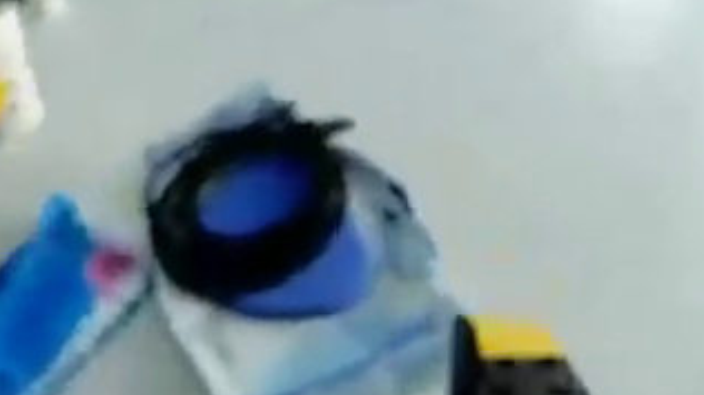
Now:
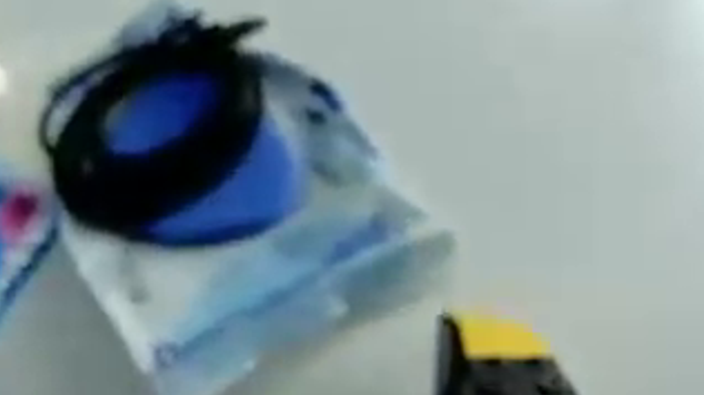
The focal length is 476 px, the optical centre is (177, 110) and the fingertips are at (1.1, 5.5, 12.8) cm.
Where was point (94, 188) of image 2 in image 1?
[187, 255]
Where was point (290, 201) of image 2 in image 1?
[362, 290]
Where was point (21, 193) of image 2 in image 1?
[115, 250]
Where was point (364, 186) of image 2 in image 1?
[423, 282]
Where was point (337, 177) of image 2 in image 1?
[402, 272]
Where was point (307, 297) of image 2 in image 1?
[371, 376]
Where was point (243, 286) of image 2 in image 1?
[318, 360]
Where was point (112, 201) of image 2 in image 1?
[203, 270]
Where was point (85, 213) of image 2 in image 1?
[180, 278]
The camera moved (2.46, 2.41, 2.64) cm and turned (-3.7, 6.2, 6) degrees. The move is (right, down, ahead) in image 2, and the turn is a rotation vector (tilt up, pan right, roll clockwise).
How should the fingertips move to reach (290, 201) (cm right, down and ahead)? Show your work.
Match in image 1: (362, 290)
Lens distortion: too large to triangulate
Depth by eye ≈ 16.8 cm
Right of the camera = (x - centre x) · depth / focal length = (290 - 177) · 16.8 / 476 = 4.0 cm
Down from the camera = (y - centre y) · depth / focal length = (201 - 110) · 16.8 / 476 = 3.2 cm
Offset = (right, down, depth) - fingertips = (4.0, 3.2, 16.8) - (1.1, 5.5, 12.8) = (2.9, -2.3, 4.0) cm
Would the fingertips close on that exact spot? no
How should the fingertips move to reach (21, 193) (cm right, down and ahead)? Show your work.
Match in image 1: (115, 250)
Lens distortion: too large to triangulate
Depth by eye ≈ 23.5 cm
Right of the camera ≈ -8.1 cm
Down from the camera ≈ 4.3 cm
Offset = (right, down, depth) - fingertips = (-8.1, 4.3, 23.5) - (1.1, 5.5, 12.8) = (-9.2, -1.2, 10.7) cm
Would the fingertips close on that exact spot? no
